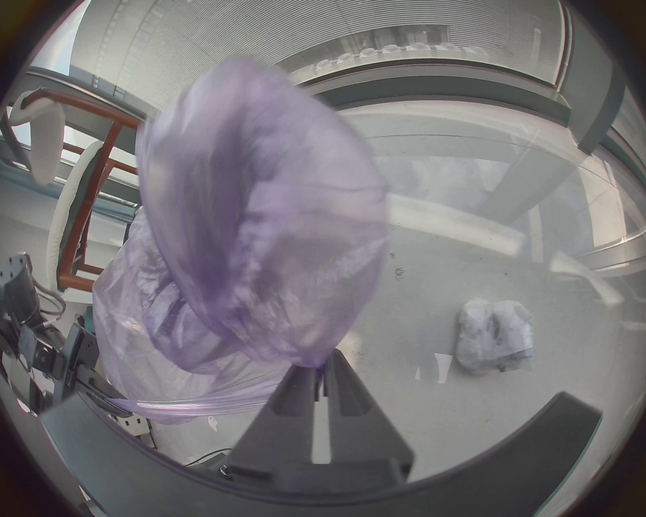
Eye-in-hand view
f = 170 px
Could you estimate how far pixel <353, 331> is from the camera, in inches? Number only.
11.1
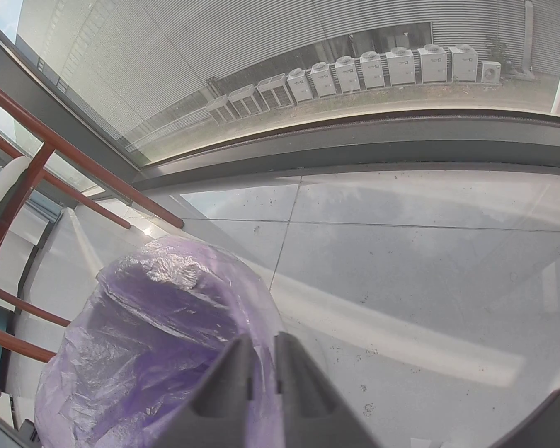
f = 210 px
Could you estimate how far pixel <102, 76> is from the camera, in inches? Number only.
15.8
